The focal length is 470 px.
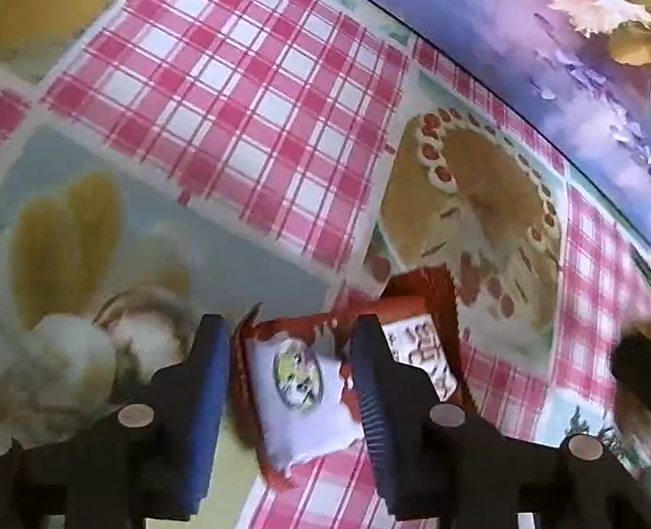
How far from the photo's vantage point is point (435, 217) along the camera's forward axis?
0.198 metres

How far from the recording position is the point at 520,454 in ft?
0.224

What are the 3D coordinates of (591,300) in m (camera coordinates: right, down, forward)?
(0.155, 0.025, 0.242)

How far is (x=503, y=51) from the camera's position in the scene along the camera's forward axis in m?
0.223

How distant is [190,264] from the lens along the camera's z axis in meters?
0.145

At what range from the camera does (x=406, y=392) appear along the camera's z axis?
87 mm

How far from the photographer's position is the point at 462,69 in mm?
242

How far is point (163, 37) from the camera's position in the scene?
6.25 inches

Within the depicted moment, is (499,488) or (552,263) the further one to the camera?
(552,263)

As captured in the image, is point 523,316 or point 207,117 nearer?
point 207,117

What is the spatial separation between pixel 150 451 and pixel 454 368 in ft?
0.371

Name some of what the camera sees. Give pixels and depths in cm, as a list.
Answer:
- red-and-white snack packet (303, 394): 13.5 cm

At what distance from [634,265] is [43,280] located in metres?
0.343

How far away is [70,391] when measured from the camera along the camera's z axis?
11.8 cm

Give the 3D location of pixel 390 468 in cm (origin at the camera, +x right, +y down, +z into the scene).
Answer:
(1.1, 3.4, 7.2)

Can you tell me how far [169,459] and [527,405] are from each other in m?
0.180

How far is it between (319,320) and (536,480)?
0.083m

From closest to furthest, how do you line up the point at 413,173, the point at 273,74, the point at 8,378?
1. the point at 8,378
2. the point at 273,74
3. the point at 413,173
